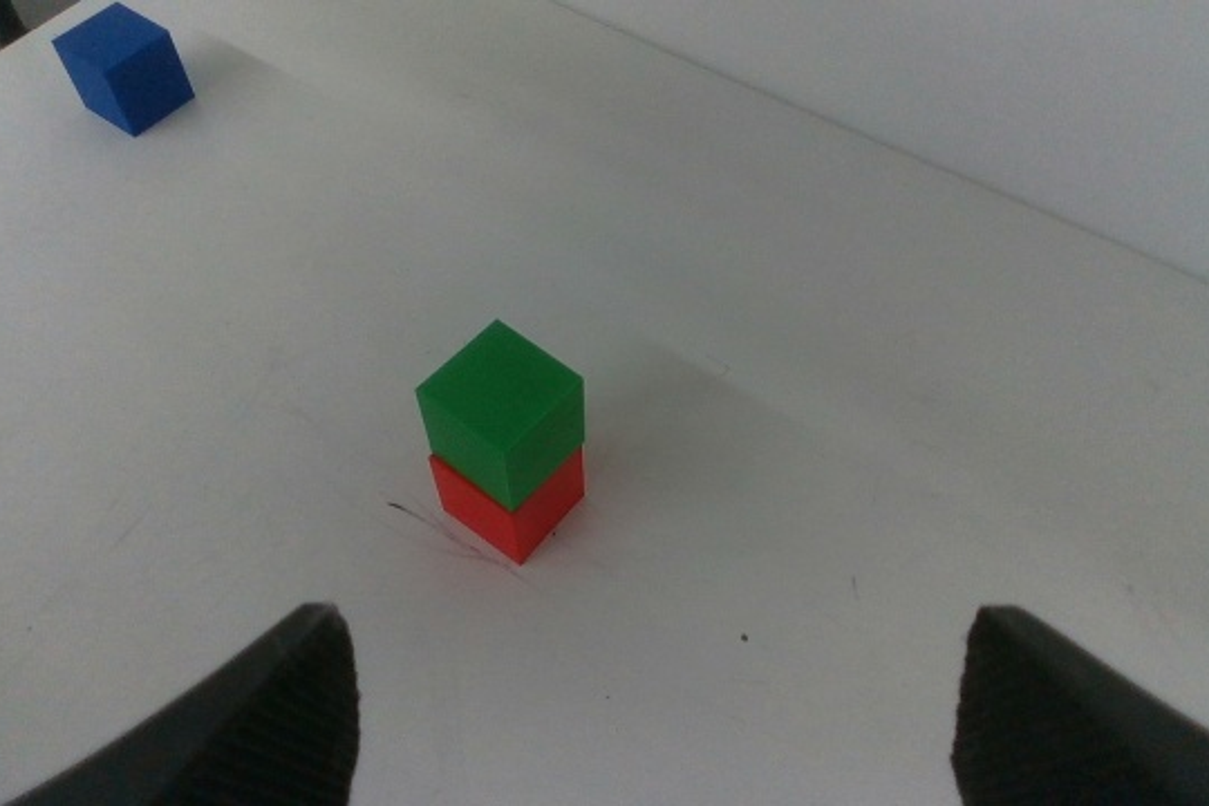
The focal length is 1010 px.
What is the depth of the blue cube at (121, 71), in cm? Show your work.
True span ≈ 6.7 cm
Endpoints: (81, 96), (171, 42)
Span in pixels = √((171 − 81)² + (96 − 42)²) = 105 px
Distance = focal length × true span ÷ span in pixels = 1010 × 6.7 ÷ 105 = 64.4 cm
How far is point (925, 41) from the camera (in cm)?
59.2
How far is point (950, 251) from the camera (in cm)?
60.8
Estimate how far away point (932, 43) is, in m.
0.591
